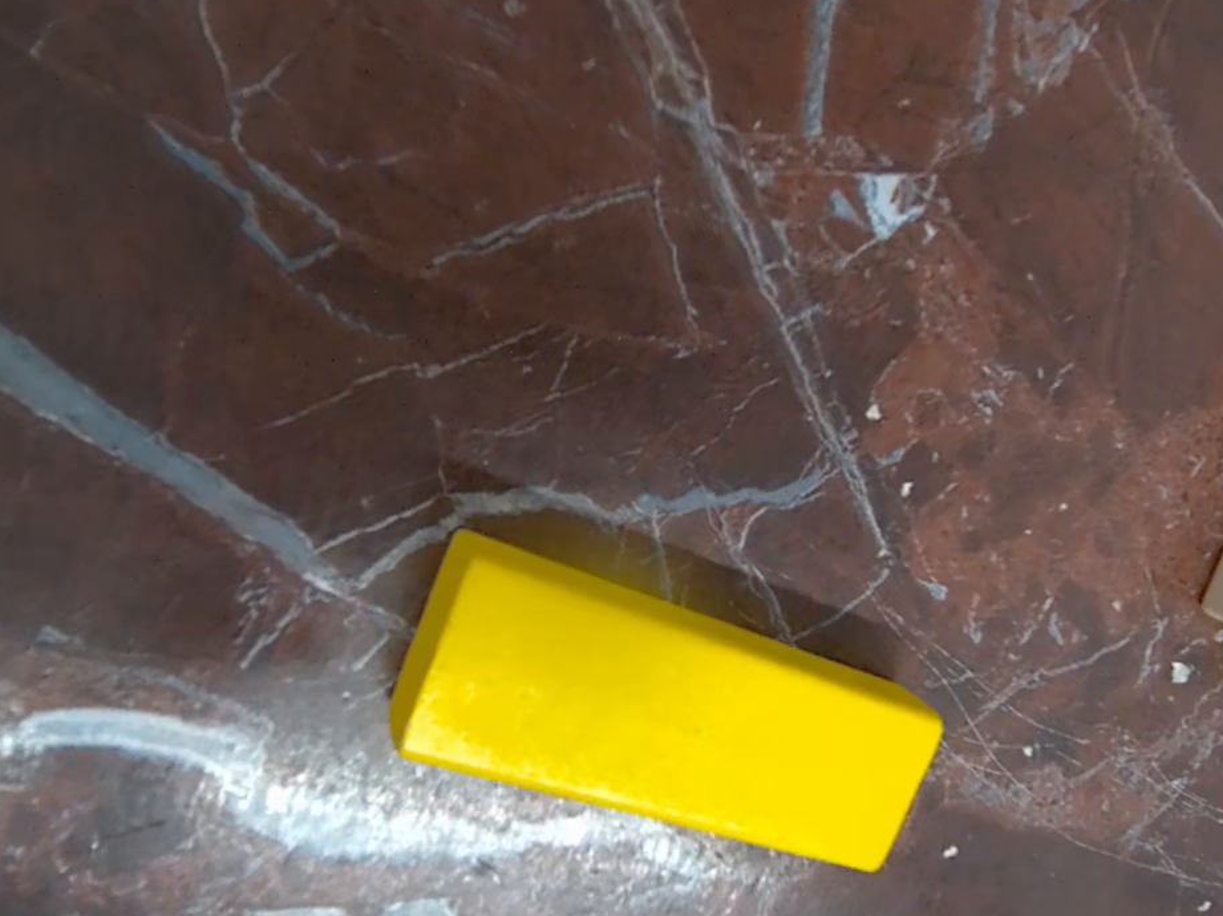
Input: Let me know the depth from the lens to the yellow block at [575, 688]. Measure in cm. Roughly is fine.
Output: 13 cm
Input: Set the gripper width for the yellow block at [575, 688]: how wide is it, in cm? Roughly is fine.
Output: 3 cm
